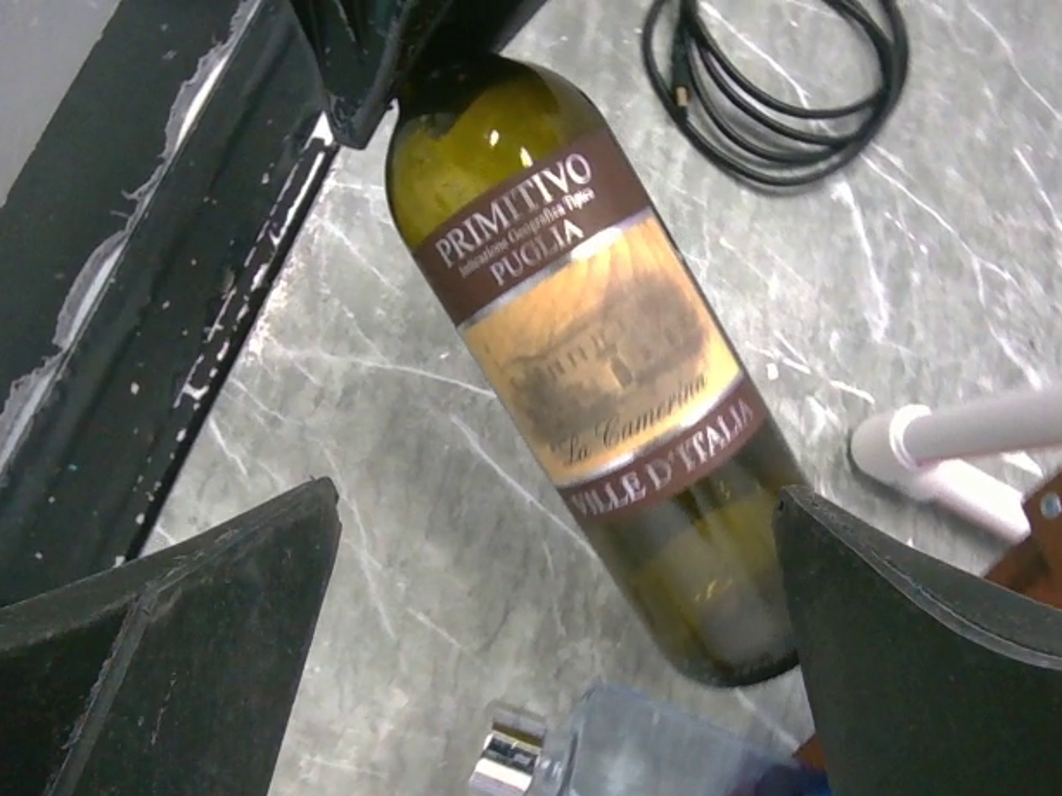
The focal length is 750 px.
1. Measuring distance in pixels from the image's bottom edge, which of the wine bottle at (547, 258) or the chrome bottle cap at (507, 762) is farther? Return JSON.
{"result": "the wine bottle"}
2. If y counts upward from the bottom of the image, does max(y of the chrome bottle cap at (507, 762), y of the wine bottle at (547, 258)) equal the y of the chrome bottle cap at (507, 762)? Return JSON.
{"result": "no"}
